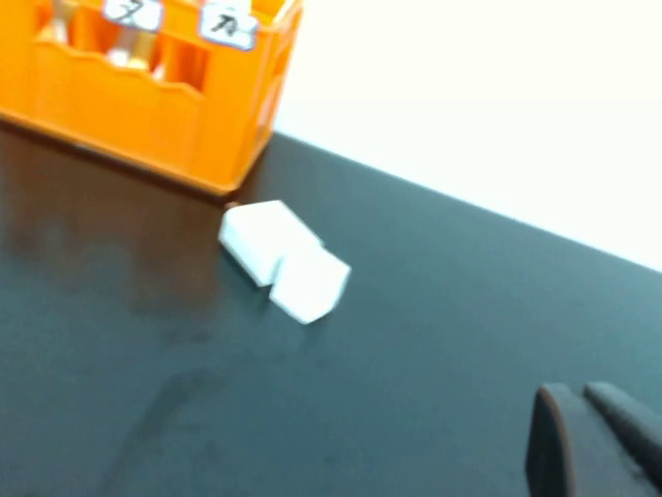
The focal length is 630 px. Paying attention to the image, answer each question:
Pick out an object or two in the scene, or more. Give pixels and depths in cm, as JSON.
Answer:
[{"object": "white charger", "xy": [261, 238], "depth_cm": 40.9}]

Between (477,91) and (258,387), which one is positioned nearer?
(258,387)

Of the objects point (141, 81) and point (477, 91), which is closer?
point (141, 81)

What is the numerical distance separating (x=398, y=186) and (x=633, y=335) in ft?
0.77

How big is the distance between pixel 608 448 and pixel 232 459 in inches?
9.58

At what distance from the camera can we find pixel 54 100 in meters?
0.46

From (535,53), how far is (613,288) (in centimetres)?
21.6

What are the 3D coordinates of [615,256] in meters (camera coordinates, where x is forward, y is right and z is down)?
(0.609, 0.276, -0.006)

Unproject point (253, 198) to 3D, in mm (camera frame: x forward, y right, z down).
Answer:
(497, -60, -51)

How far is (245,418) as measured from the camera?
0.33 metres

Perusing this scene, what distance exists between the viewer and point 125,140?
47.3 cm

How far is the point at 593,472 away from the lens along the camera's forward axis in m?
0.09

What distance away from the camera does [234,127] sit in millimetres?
455

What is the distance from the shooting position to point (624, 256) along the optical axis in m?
0.62

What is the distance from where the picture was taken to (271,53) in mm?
433

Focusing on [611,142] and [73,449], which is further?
[611,142]

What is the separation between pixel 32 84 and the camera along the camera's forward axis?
1.506 feet

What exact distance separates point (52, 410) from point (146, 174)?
0.23 meters
